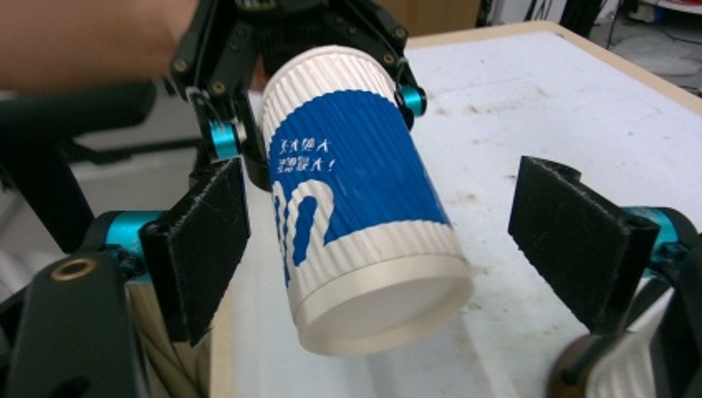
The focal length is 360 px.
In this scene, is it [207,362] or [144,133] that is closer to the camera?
[207,362]

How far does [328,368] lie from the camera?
0.219m

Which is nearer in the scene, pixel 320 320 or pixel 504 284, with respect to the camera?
pixel 320 320

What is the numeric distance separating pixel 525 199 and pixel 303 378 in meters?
0.176

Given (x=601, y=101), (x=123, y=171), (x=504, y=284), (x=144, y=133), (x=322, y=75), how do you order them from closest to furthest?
(x=322, y=75) → (x=504, y=284) → (x=601, y=101) → (x=123, y=171) → (x=144, y=133)

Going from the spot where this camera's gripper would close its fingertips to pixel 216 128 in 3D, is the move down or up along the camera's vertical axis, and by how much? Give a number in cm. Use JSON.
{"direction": "up", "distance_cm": 3.9}

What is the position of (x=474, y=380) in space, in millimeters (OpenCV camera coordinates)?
(73, 106, 210)

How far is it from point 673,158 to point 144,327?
52.8cm

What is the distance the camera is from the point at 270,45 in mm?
190

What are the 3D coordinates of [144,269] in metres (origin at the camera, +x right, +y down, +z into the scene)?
(-0.044, 0.015, 0.077)

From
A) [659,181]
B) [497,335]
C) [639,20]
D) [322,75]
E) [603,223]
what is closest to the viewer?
[603,223]

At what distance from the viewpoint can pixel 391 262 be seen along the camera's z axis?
9.3cm

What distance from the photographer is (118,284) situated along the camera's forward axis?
62 mm

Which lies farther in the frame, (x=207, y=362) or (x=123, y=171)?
(x=123, y=171)

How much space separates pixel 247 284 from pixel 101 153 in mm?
1583

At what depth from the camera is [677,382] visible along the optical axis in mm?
57

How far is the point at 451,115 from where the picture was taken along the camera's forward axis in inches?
16.19

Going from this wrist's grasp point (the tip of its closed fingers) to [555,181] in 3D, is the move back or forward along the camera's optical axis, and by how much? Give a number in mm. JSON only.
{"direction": "back", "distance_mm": 26}

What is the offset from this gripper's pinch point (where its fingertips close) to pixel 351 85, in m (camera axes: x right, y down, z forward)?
(-0.008, -0.050, 0.019)

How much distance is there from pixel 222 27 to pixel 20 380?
177 mm

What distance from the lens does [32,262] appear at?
12.83 inches

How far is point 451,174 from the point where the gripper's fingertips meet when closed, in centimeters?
24.5

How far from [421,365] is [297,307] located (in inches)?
5.85

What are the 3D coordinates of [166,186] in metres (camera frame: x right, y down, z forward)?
(-0.712, -0.050, 1.388)

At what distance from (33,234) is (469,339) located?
148.5 centimetres

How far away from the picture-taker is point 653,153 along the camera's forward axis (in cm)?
34.7

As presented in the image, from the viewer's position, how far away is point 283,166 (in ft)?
0.395
